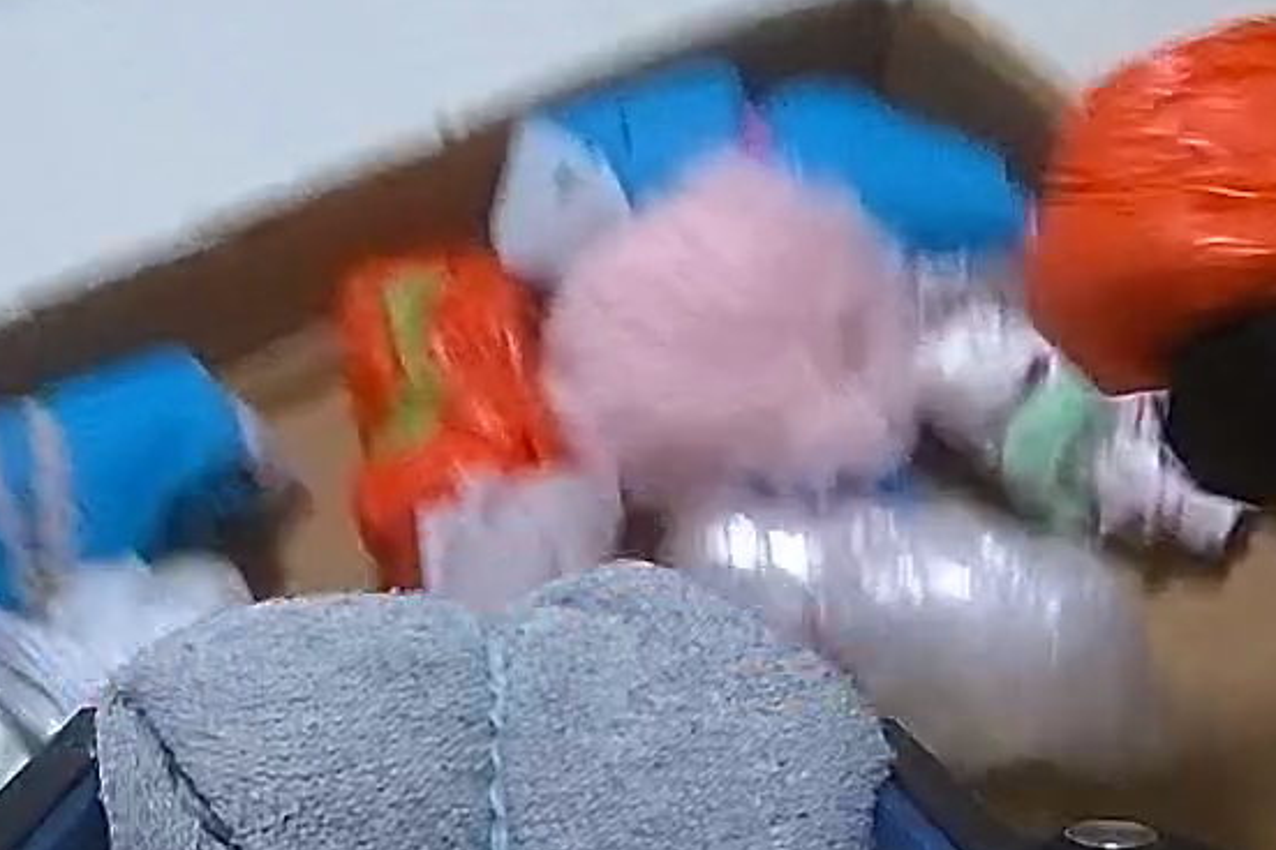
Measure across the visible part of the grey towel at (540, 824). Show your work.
Actual size ~ 5.8 cm
Edges: (105, 803), (867, 840)
Size in pixels = sqrt((867 - 105)**2 + (840 - 803)**2) = 763 px
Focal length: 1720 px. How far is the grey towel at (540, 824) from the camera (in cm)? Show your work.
Distance = focal length * actual size / size in pixels = 1720 * 5.8 / 763 = 13.1 cm
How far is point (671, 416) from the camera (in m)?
0.269
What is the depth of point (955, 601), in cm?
24.9
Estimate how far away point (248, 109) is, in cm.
39.6
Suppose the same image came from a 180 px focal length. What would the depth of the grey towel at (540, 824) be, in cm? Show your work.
Distance = focal length * actual size / size in pixels = 180 * 5.8 / 763 = 1.4 cm
